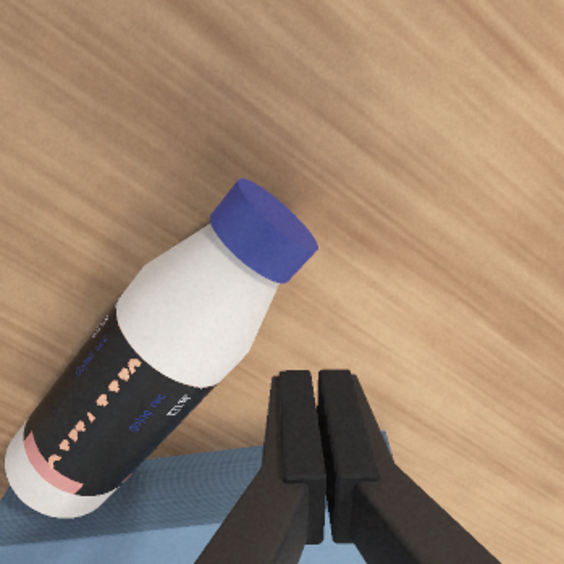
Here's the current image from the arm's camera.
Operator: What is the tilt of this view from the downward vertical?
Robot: 24°
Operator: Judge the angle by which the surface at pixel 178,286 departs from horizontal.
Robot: 40°
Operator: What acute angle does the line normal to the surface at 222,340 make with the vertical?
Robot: 30°
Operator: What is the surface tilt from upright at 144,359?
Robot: 74°
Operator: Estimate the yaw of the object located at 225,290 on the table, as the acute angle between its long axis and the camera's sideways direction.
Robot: 50°
